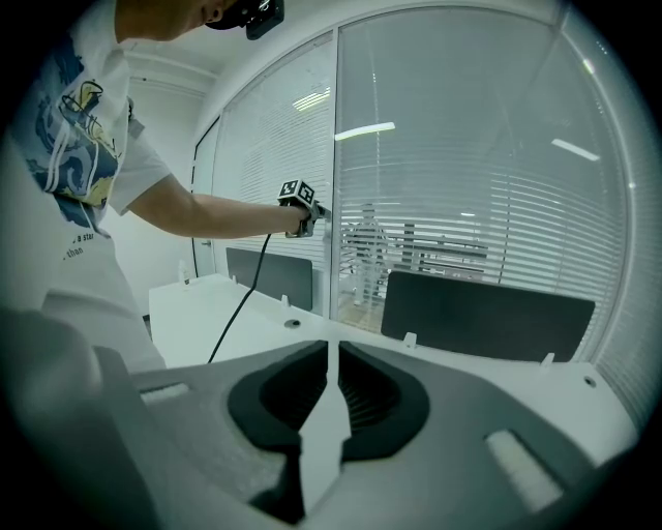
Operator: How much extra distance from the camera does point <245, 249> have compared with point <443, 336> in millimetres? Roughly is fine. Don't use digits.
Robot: four hundred seventy-nine millimetres
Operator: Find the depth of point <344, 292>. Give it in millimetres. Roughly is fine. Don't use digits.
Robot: six hundred one millimetres
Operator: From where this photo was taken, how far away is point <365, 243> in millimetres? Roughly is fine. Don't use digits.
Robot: five hundred thirty-seven millimetres
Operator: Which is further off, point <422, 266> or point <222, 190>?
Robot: point <222, 190>
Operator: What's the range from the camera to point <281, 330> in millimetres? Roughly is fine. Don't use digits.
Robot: five hundred forty-nine millimetres
